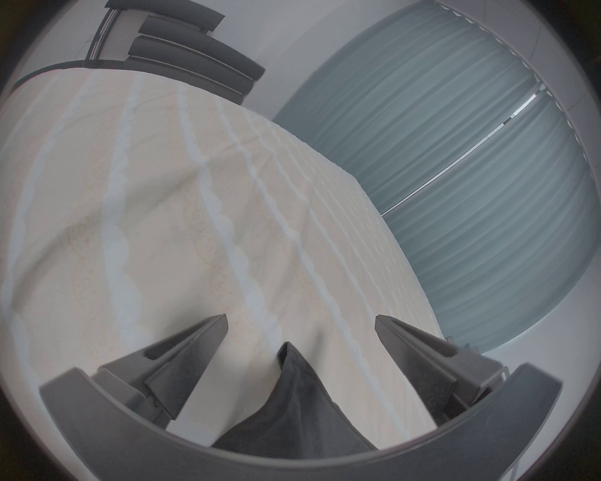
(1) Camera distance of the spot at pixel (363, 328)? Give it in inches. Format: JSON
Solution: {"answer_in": 7.3}
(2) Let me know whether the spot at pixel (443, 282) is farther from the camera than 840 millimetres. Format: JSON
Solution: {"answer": true}
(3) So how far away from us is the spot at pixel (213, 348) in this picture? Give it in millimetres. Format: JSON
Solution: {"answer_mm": 71}
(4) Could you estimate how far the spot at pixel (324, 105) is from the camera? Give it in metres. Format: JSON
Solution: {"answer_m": 1.367}
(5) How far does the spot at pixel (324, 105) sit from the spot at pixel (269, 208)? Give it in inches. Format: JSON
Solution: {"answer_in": 71.8}
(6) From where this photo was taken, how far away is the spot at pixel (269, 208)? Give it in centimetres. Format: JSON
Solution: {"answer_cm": 18.2}
